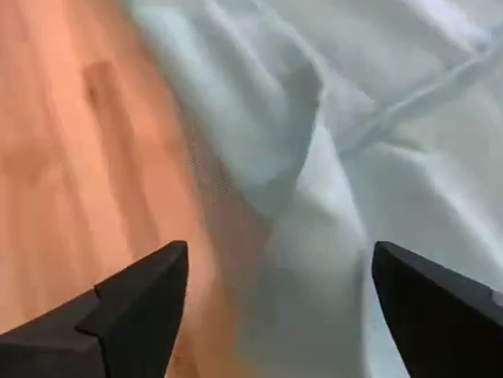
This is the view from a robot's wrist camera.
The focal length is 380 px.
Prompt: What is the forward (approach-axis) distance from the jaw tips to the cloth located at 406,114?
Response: roughly 7.2cm

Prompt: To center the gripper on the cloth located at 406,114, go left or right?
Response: right

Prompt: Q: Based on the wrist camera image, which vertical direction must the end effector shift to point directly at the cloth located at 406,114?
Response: up

